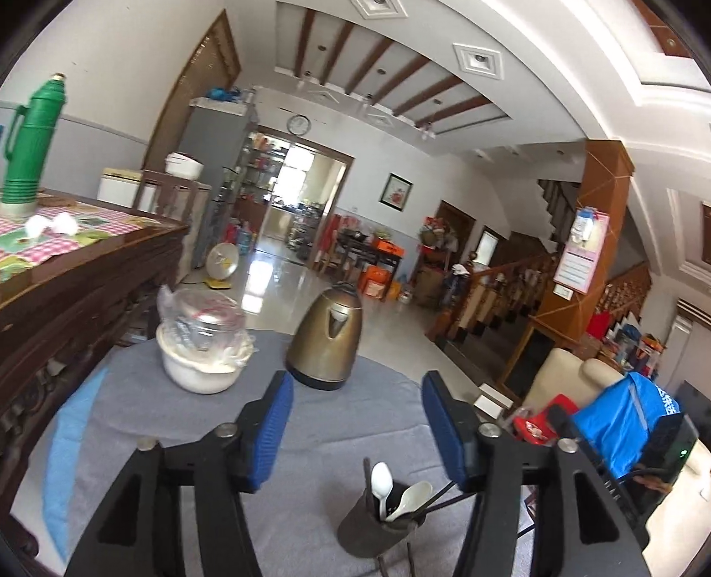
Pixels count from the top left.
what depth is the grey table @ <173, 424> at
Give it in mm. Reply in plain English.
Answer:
The grey table @ <173, 424> sits 324 millimetres from the camera.
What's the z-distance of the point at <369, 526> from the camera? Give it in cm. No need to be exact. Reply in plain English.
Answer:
The range from the camera to the point at <369, 526> is 22 centimetres.
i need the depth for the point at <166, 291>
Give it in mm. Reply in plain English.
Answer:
Seen from the camera, the point at <166, 291> lies at a depth of 387 millimetres.
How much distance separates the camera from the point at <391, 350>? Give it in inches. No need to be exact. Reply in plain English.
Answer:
From where the picture was taken, the point at <391, 350> is about 100 inches away.
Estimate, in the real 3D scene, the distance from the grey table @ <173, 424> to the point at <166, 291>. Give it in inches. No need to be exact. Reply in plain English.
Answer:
distance from the grey table @ <173, 424> to the point at <166, 291> is roughly 8 inches
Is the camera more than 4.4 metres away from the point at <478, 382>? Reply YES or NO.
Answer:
NO
